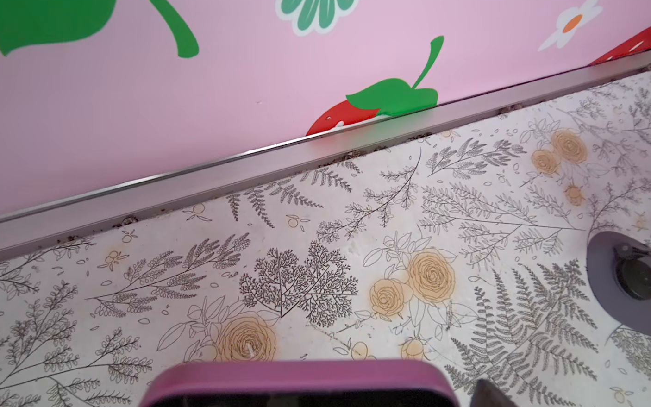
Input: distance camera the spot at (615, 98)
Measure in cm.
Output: 36.3 centimeters
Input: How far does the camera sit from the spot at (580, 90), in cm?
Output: 37.2 centimeters
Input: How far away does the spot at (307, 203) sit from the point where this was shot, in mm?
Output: 257 millimeters
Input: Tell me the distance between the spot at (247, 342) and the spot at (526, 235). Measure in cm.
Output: 24.6 centimeters
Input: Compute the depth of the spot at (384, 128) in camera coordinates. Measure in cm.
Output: 31.2 centimeters
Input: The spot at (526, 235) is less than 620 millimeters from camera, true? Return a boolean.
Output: true
